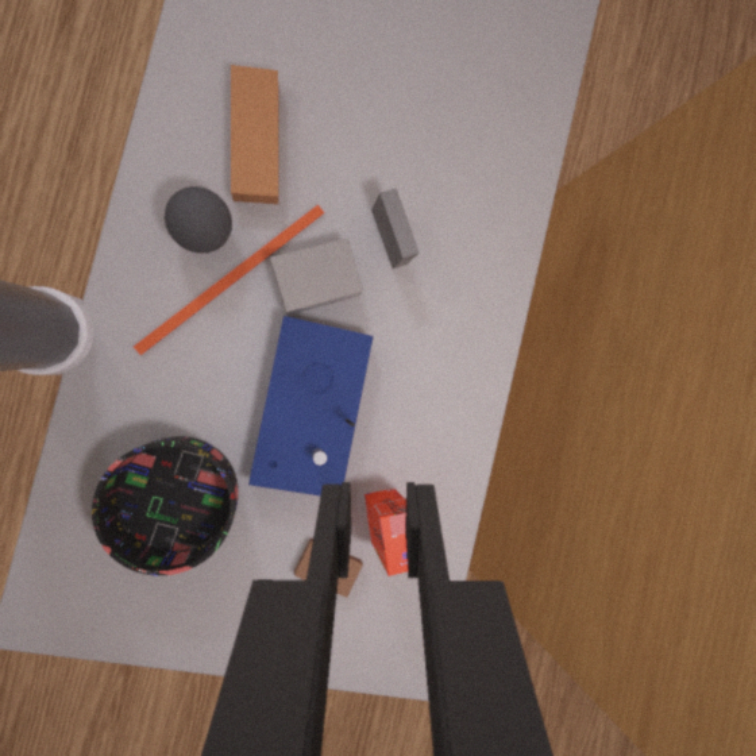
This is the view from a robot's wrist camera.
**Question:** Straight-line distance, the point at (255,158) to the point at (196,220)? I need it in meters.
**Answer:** 0.107 meters

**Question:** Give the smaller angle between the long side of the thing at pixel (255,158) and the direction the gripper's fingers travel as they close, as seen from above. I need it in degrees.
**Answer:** 90°

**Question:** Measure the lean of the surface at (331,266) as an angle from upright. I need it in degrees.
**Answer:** 90°

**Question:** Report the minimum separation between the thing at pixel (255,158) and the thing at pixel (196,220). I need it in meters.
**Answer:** 0.014 meters

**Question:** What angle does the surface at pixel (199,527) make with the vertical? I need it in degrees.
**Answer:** 90°

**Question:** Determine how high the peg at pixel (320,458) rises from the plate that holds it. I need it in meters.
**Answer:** 0.025 meters

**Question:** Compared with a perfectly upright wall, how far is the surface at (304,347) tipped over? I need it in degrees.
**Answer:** 90°

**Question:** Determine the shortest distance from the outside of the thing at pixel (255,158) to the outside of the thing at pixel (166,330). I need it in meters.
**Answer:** 0.027 meters

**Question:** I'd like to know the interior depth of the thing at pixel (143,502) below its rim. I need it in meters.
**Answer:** 0.052 meters

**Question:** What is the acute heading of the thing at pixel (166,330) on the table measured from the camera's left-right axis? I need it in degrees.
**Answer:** 40°

